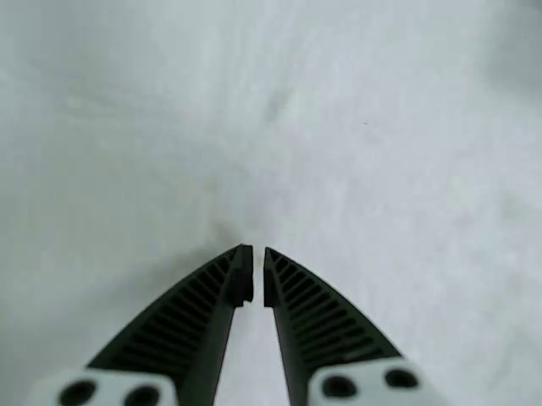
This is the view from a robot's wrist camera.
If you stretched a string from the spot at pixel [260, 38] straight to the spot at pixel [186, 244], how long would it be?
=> 8.0 cm
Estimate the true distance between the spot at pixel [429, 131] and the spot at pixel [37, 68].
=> 14.4 cm
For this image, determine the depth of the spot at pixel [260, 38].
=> 13.9 cm
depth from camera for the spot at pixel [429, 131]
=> 13.9 cm
